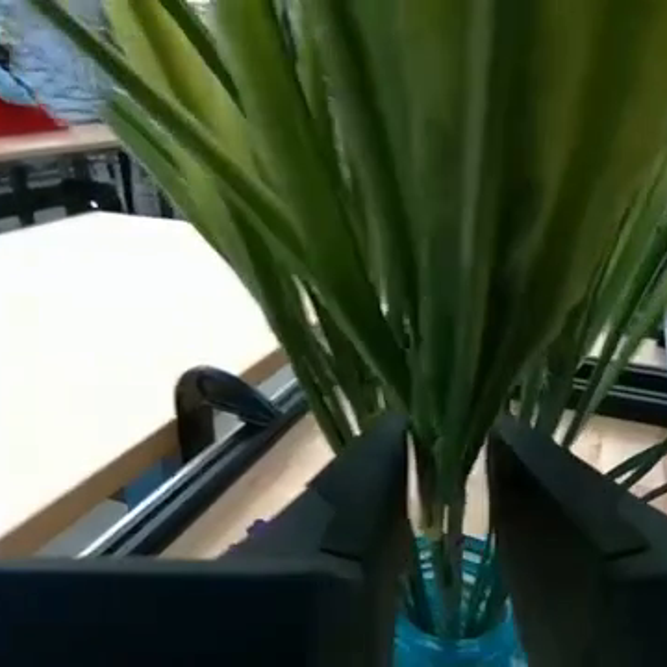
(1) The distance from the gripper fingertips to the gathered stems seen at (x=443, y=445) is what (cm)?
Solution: 1.3
